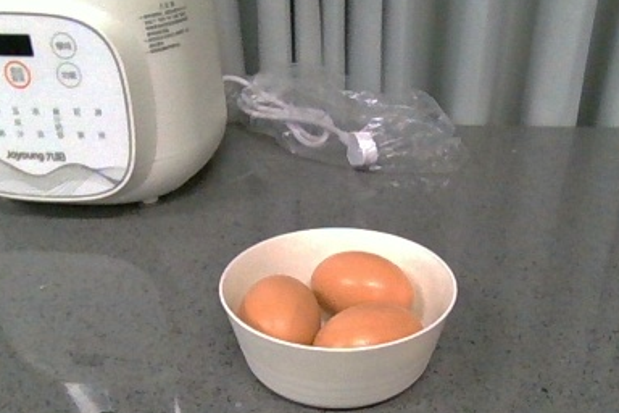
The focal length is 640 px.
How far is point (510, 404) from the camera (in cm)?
31.0
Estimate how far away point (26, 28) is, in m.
0.41
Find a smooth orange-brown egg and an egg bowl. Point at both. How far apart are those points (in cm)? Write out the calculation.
Smooth orange-brown egg: pixel (365, 323), depth: about 29.2 cm
Egg bowl: pixel (318, 376), depth: about 28.4 cm
Difference across the image: about 3.1 cm
Depth difference = 29.2 - 28.4 = 0.8 cm
Straight-line distance = sqrt(difference across the image^2 + depth difference^2) = sqrt(3.1^2 + 0.8^2) = 3.2 cm
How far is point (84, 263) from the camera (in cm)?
43.2
